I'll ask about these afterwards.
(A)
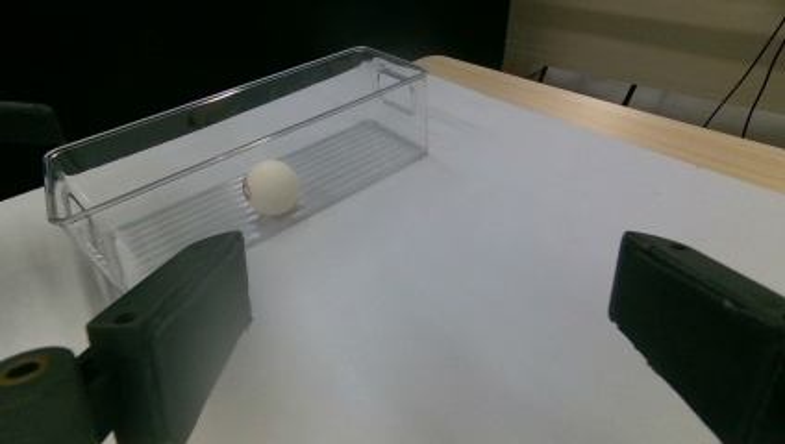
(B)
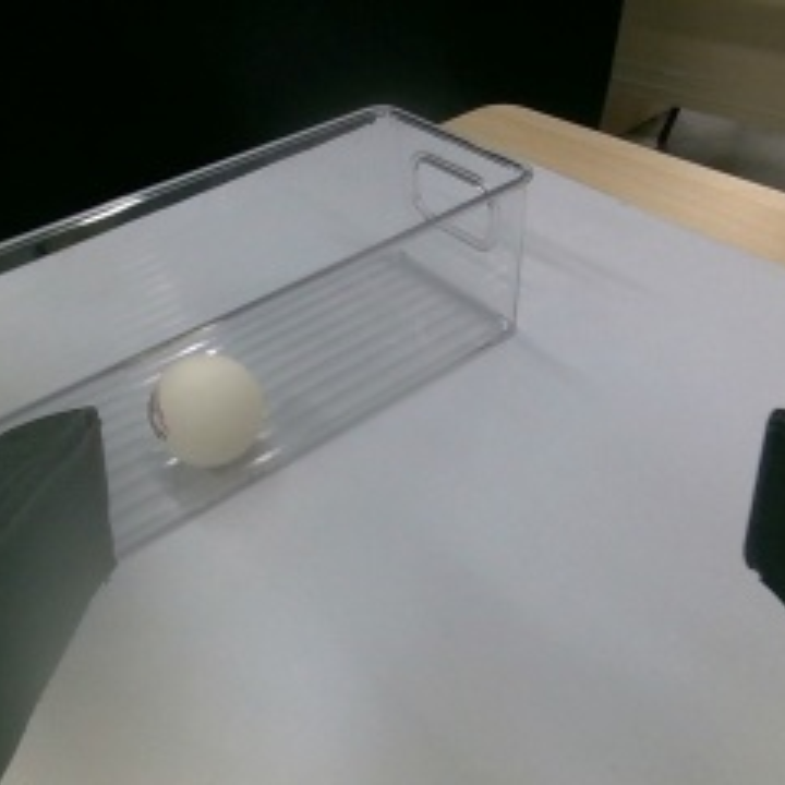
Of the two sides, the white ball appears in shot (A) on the left.
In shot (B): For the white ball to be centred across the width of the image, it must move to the right.
